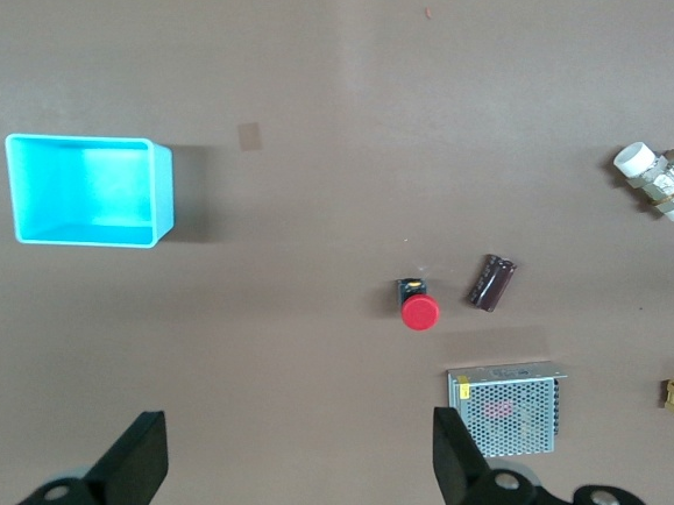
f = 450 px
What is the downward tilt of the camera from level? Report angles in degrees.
78
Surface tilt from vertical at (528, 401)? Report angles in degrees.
88
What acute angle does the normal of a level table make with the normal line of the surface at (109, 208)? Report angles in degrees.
3
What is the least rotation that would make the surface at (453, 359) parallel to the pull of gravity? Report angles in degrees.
90
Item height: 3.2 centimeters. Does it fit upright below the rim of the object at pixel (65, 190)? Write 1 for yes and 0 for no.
1
